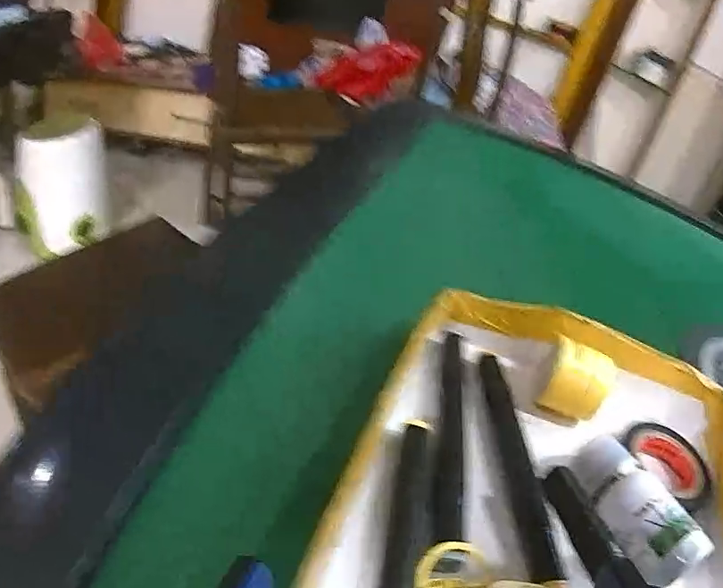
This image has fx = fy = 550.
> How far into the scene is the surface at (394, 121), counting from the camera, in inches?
approximately 26.2 inches
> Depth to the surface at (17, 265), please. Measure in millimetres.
approximately 1513 millimetres
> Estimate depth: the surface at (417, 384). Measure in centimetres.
approximately 26.7 centimetres
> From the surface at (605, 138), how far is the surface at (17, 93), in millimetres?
approximately 2693 millimetres
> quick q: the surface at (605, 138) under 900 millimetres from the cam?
no
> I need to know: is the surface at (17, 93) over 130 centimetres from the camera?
yes
